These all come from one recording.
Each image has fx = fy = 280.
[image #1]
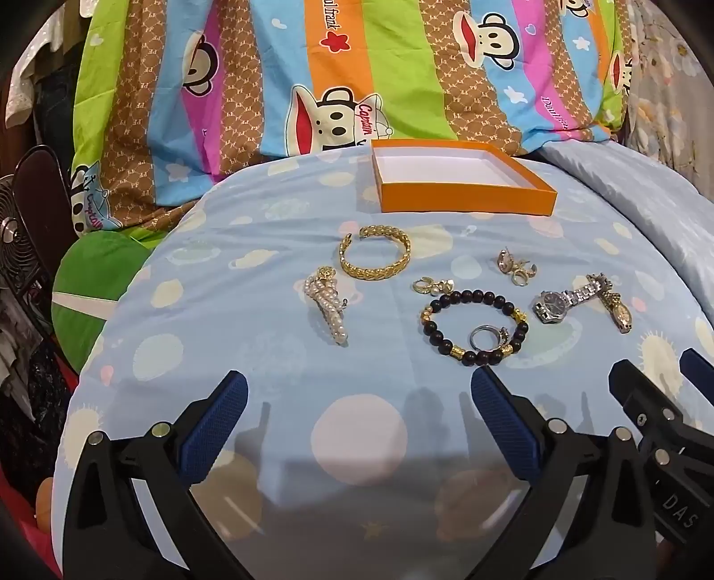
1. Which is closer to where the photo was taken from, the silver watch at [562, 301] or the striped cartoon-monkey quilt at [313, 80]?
The silver watch.
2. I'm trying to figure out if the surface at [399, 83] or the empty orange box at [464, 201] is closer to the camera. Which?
The empty orange box at [464, 201].
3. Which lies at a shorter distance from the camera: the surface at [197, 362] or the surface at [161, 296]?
The surface at [197, 362].
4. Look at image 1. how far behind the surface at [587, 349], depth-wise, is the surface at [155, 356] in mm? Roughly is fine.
24mm.
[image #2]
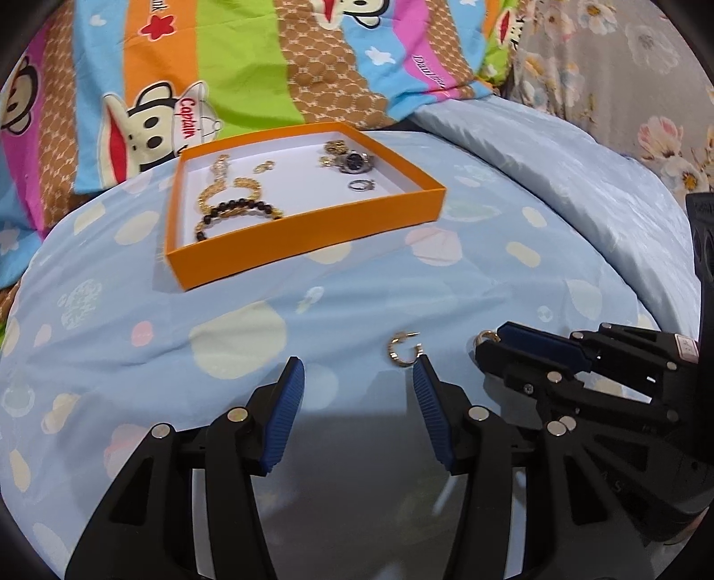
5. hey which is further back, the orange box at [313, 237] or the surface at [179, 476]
The orange box at [313, 237].
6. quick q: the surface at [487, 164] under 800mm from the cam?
Yes.
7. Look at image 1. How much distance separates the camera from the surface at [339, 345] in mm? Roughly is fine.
162mm.
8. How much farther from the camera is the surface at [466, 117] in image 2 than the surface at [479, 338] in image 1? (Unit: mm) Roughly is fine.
235mm.
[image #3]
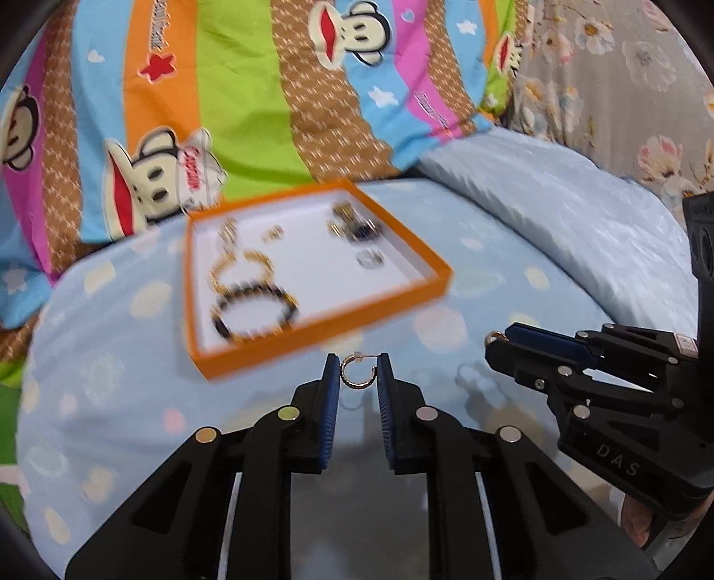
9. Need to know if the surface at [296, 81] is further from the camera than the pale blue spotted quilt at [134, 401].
Yes.
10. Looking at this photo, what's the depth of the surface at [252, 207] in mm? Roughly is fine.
305mm.
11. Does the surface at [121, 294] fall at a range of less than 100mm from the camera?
No.
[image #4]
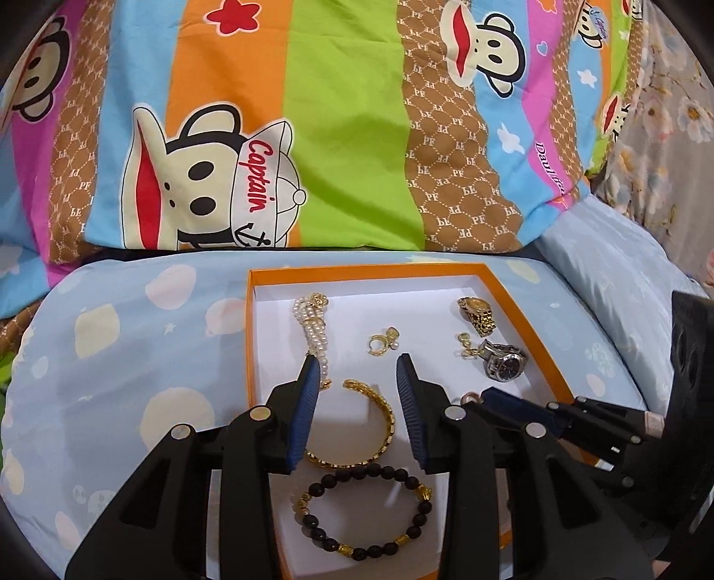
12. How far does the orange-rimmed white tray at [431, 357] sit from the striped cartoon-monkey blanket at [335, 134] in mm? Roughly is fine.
244mm.
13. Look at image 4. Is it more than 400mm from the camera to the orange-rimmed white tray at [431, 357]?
No.
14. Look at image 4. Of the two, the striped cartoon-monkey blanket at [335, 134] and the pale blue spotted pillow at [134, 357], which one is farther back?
The striped cartoon-monkey blanket.
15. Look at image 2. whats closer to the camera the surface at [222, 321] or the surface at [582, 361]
The surface at [582, 361].
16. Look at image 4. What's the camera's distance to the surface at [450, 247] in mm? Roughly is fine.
313mm.
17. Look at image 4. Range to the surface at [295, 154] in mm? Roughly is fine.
262mm.
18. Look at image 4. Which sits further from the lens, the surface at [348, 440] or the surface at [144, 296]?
The surface at [144, 296].
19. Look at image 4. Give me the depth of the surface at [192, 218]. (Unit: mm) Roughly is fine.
231mm.
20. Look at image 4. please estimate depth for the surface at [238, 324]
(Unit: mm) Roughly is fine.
181mm.
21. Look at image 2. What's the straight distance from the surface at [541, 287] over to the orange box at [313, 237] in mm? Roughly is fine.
177mm.
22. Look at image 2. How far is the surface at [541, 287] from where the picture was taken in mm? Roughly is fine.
181mm.
